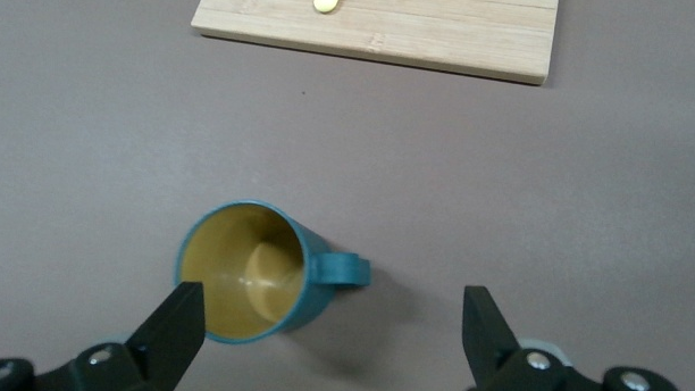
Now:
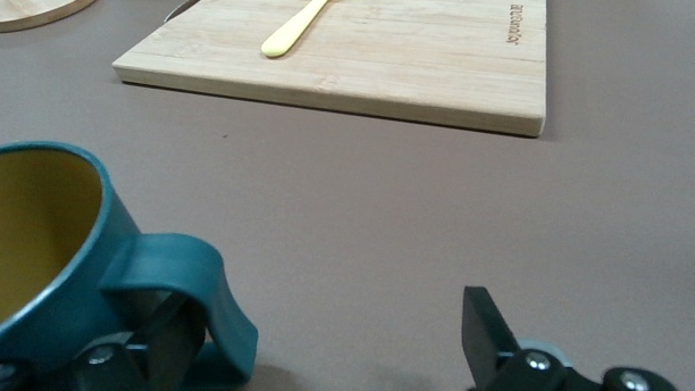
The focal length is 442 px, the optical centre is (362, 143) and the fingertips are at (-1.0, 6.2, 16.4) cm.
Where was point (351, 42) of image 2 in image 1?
out of view
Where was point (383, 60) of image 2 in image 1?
[418, 12]
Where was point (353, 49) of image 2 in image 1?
out of view
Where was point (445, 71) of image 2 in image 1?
[471, 24]
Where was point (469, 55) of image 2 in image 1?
[492, 2]
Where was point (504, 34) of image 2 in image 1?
out of view
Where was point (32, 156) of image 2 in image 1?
[243, 208]
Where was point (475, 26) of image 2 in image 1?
out of view
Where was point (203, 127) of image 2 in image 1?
[284, 85]
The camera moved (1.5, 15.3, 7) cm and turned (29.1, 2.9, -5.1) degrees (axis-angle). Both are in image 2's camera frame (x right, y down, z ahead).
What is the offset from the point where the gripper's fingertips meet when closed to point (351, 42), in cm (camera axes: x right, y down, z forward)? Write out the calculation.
Same point in image 1: out of view, so can't triangulate
Depth ≈ 34.9 cm
Right of the camera = (x - centre x) * depth / focal length = (351 - 362) * 34.9 / 442 = -0.9 cm
Down from the camera = (y - centre y) * depth / focal length = (42 - 143) * 34.9 / 442 = -8.0 cm
From the fingertips = (right, down, depth) - fingertips = (-0.9, -8.0, 34.9) - (-1.0, 6.2, 16.4) = (0.1, -14.2, 18.5) cm
Between the fingers? no
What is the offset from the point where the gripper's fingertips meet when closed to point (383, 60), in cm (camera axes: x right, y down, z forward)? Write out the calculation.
Same point in image 1: (418, 12)
Lens distortion: small
Without the rotation = (418, 12) rotated by (-29.1, -2.9, 5.1) degrees = (395, 246)
Parallax in y = 246 - 60 = 186 px
Pixels from centre = 246 - 143 = 103 px
Depth = (focal length * move down - pixels from centre * move ahead) / parallax = (442 * 15.3 - 103 * 7) / 186 = (6762.6 - 721) / 186 = 6041.6 / 186 = 32.5 cm
Right of the camera = (x - centre x) * depth / focal length = (383 - 362) * 32.5 / 442 = 1.5 cm
Down from the camera = (y - centre y) * depth / focal length = (60 - 143) * 32.5 / 442 = -6.1 cm
From the fingertips = (right, down, depth) - fingertips = (1.5, -6.1, 32.5) - (-1.0, 6.2, 16.4) = (2.5, -12.3, 16.1) cm
Between the fingers? no
